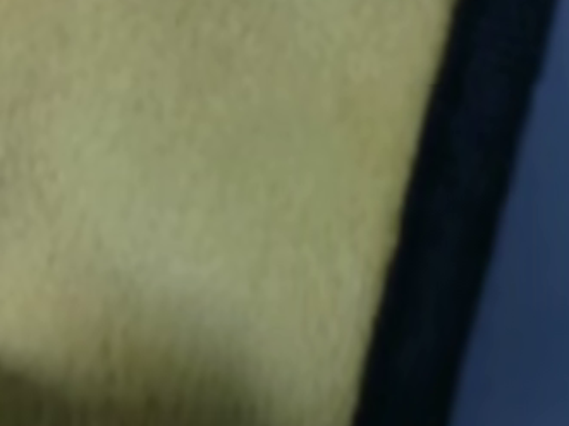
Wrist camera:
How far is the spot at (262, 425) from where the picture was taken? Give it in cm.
12.6 centimetres
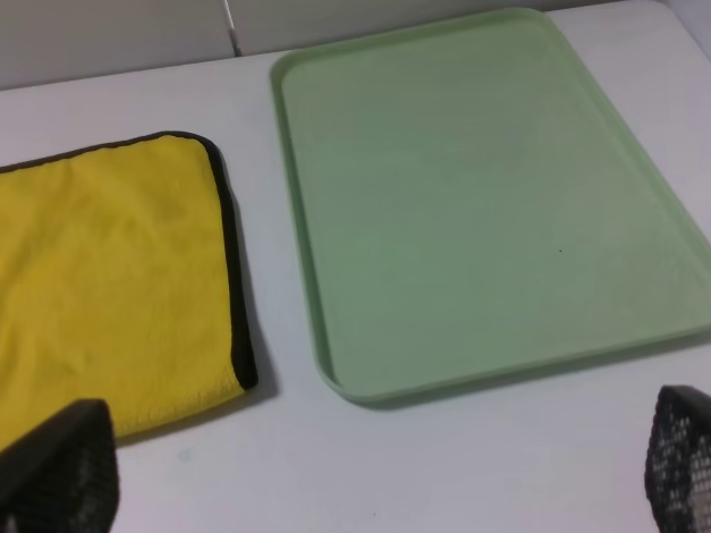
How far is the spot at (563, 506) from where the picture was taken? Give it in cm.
37.0 centimetres
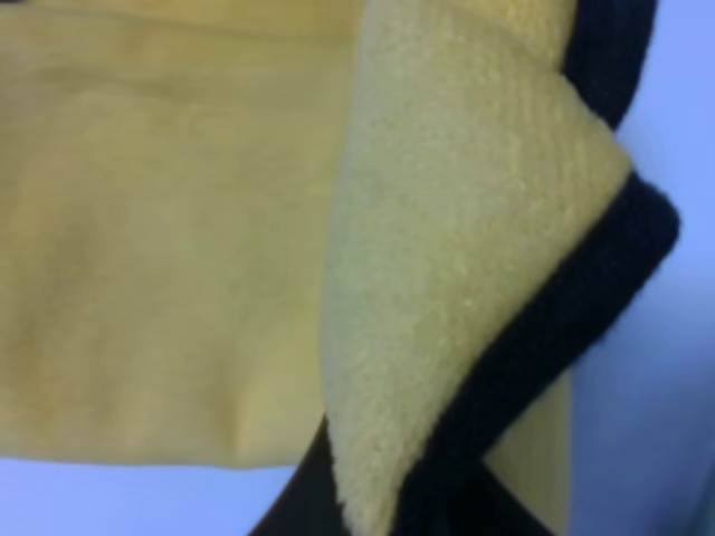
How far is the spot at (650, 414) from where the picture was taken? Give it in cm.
22.8 centimetres
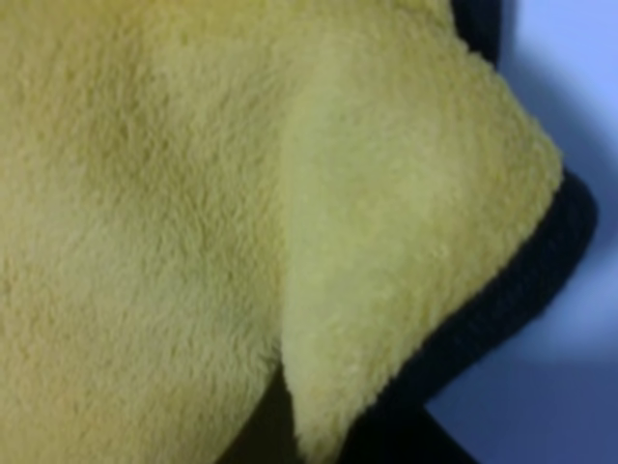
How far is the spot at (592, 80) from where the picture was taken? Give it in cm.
10.0 centimetres
